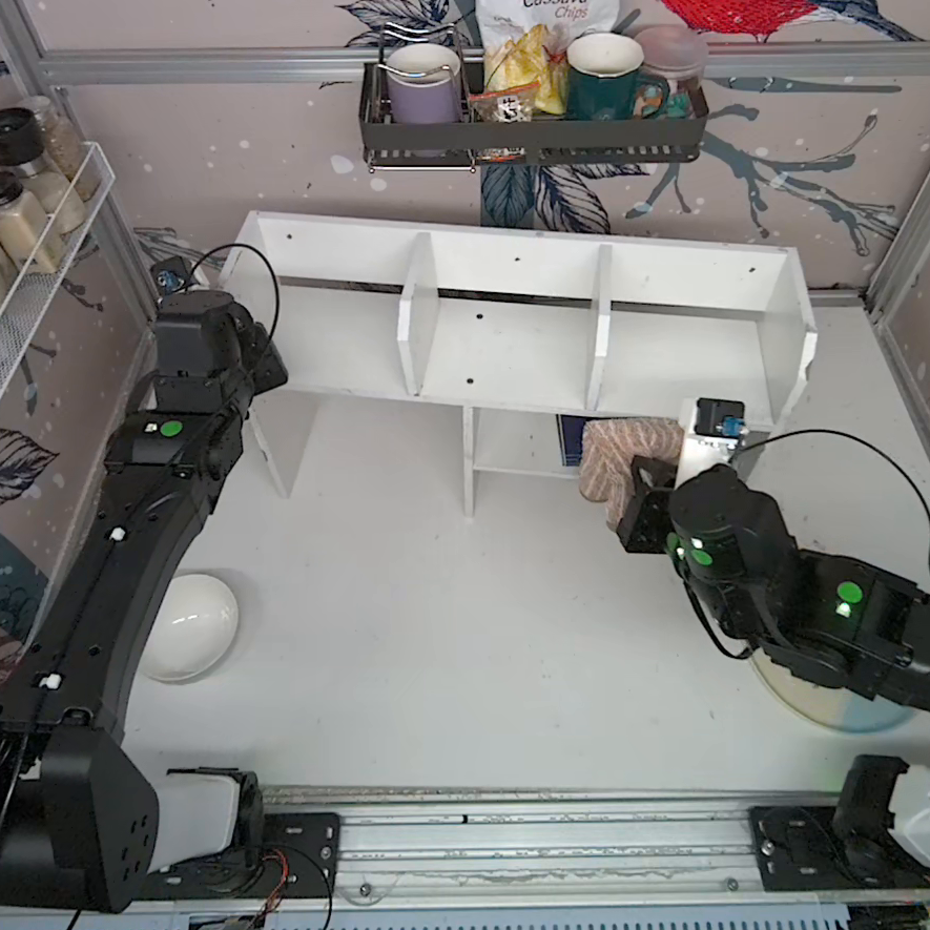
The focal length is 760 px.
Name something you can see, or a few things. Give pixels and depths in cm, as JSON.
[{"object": "white ceramic bowl", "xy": [198, 626], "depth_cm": 87.8}]
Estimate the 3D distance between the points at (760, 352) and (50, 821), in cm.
73.9
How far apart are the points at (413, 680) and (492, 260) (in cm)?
47.4
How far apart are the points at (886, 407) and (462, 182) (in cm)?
70.3
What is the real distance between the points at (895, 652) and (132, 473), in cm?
51.9
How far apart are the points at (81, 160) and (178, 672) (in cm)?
59.1
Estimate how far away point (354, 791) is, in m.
0.805
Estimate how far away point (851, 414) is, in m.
1.099
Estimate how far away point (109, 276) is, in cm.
117.4
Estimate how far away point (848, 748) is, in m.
0.813
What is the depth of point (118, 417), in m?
1.157
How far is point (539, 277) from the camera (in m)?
0.850
